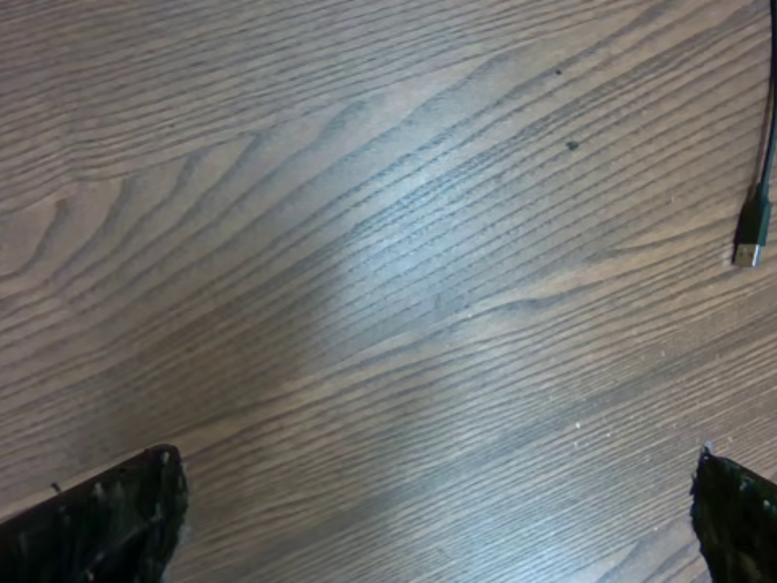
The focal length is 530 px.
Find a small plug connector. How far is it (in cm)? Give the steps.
Pixel: (753, 227)
Endpoints: (747, 266), (758, 187)
Span in the image = √((758 - 747)² + (266 - 187)²) = 80 px
Real span ≈ 4.7 cm
Depth = focal length · real span / span in the image = 530 · 4.7 / 80 = 31.1 cm
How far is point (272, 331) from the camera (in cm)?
26.1
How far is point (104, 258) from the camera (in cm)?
24.6
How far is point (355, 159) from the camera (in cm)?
26.7
